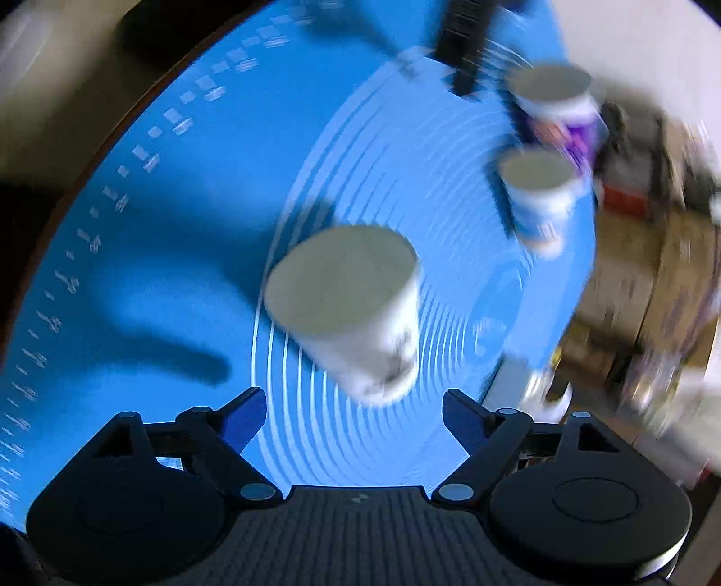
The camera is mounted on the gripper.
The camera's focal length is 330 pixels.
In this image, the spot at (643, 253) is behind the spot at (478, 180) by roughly 57.6 cm.
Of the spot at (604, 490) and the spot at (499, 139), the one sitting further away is the spot at (499, 139).
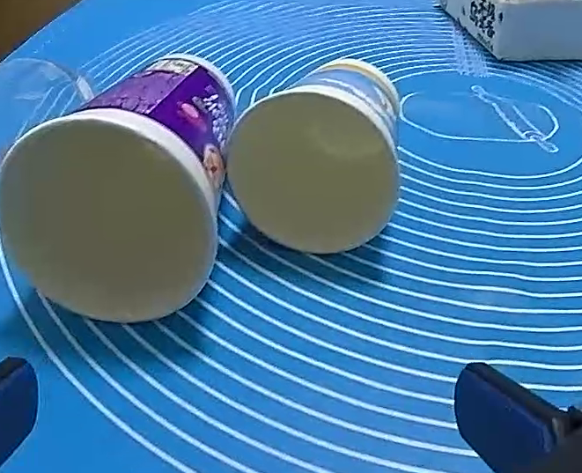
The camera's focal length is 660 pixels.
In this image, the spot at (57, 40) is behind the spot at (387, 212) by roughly 23.8 cm.
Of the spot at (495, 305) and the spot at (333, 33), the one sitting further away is the spot at (333, 33).
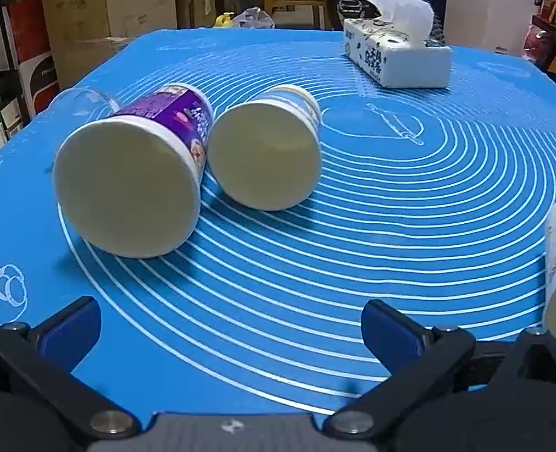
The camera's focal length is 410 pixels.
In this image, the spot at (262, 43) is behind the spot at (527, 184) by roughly 27.2 cm.
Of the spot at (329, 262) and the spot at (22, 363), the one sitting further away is the spot at (329, 262).
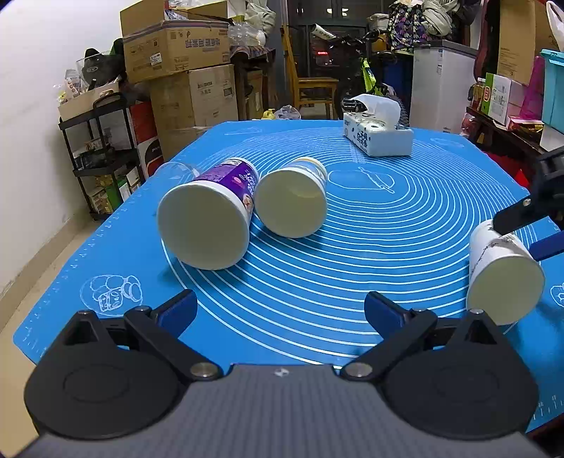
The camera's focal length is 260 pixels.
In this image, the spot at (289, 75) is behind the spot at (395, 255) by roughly 168.1 cm.
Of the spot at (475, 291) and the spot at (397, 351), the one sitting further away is the spot at (475, 291).
